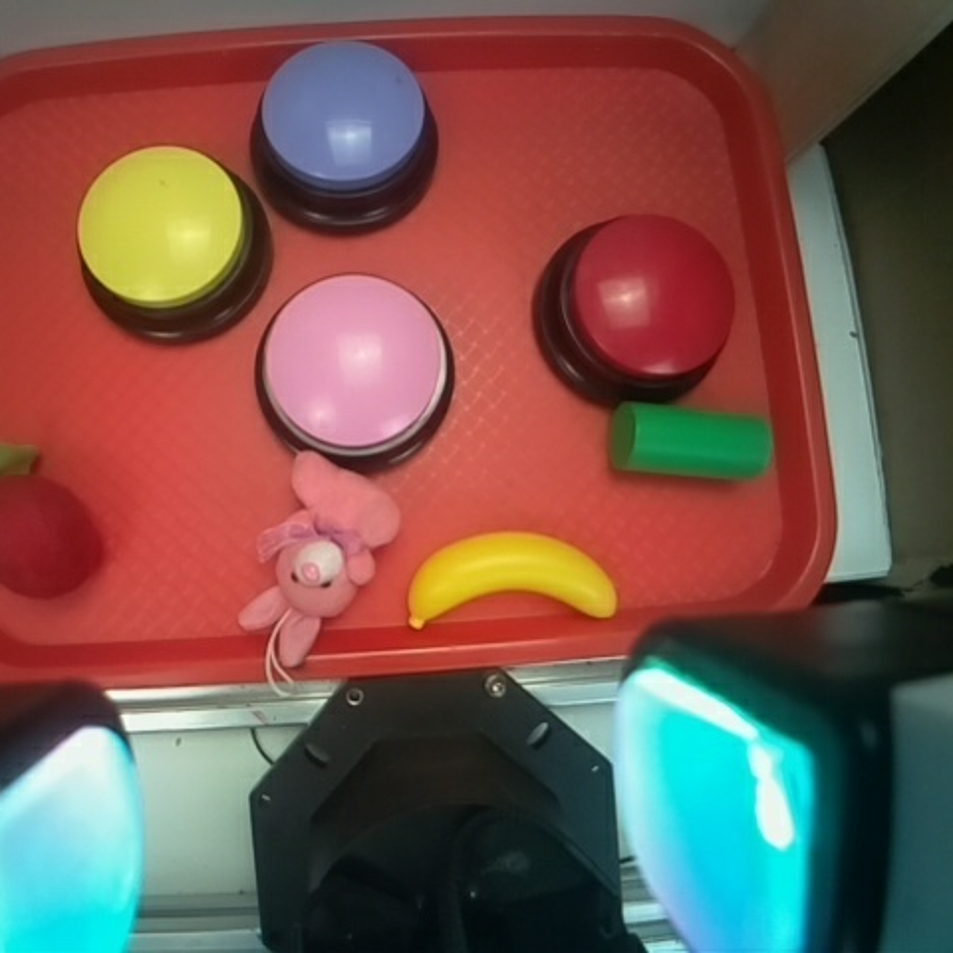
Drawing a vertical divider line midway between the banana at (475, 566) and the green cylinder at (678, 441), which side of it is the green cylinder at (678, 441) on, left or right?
Right

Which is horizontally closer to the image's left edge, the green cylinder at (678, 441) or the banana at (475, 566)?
The banana

